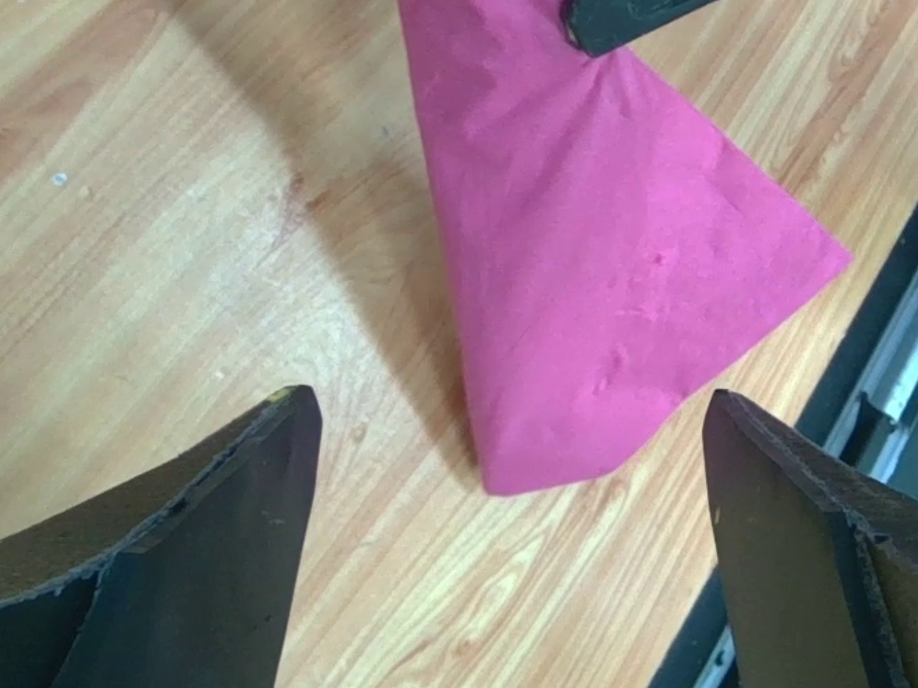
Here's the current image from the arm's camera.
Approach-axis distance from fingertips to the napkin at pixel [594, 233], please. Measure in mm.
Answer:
76 millimeters
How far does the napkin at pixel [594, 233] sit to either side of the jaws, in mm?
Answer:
right by 20 millimeters
